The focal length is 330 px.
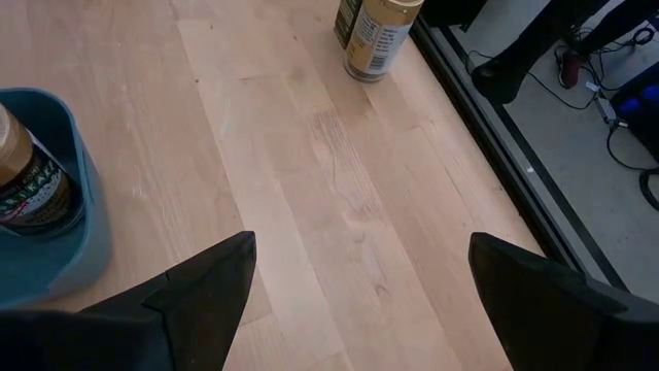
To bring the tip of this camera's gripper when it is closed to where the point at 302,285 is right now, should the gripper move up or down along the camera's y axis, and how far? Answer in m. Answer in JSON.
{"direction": "down", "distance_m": 0.070}

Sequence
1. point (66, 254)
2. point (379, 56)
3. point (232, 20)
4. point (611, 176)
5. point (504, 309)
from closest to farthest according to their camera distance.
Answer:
point (504, 309) < point (66, 254) < point (379, 56) < point (232, 20) < point (611, 176)

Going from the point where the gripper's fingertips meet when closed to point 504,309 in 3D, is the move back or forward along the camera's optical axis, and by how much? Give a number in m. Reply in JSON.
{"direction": "back", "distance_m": 0.021}

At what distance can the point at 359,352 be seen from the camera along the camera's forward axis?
0.287 metres

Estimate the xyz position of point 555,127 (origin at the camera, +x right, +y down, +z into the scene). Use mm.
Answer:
(1170, -315, 1728)

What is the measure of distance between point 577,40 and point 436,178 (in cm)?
236.2

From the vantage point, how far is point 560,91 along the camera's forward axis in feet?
6.131

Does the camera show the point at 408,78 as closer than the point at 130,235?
No

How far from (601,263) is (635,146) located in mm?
822

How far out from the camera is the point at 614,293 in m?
0.067

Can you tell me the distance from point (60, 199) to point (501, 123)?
70.26 inches

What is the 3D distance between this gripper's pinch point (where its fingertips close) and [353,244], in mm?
221

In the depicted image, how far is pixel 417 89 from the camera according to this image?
436 millimetres

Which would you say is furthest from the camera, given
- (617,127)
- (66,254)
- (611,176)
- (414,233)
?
(617,127)

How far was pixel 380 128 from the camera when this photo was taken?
0.395m

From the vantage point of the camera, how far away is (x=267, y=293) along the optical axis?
0.290m

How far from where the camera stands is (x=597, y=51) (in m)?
2.112

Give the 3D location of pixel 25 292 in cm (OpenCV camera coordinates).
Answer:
(-23.0, 7.8, 24.8)

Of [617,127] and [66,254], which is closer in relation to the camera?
[66,254]

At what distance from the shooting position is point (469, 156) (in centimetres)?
40.7

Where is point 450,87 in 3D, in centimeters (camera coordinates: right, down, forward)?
(15.7, -13.3, 43.9)

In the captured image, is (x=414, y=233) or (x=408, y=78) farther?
(x=408, y=78)

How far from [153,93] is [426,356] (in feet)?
1.219

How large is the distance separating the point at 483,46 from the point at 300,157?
1892 mm

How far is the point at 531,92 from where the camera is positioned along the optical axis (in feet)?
5.925

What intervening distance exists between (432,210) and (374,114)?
133mm

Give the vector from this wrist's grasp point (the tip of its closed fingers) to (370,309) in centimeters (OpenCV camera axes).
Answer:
(2.5, 9.3, 19.5)
